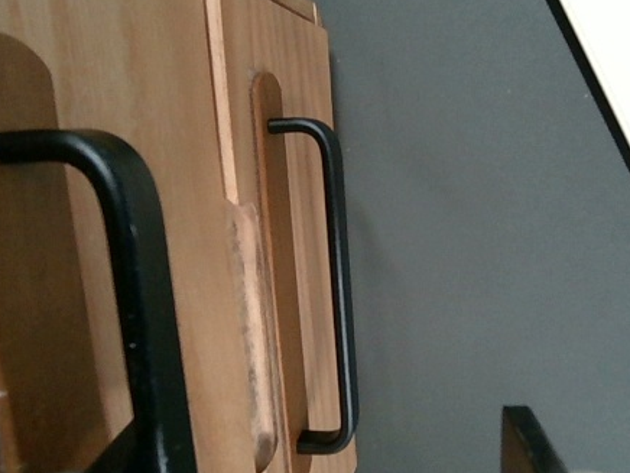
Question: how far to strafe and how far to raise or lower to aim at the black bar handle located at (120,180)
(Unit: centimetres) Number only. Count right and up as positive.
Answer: [-4.1, +6.7]

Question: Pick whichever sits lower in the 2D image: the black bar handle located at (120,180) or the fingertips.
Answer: the fingertips

